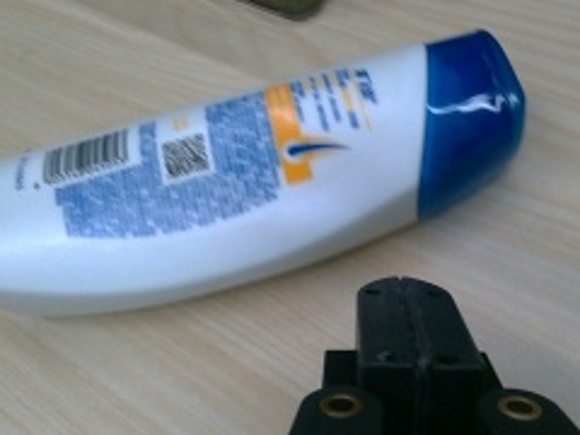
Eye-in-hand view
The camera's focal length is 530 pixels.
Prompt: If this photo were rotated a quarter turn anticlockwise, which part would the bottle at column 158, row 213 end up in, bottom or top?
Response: bottom

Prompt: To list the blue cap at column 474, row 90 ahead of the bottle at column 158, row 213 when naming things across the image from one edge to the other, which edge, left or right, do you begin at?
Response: right

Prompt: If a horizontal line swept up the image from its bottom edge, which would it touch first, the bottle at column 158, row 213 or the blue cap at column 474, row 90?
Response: the bottle

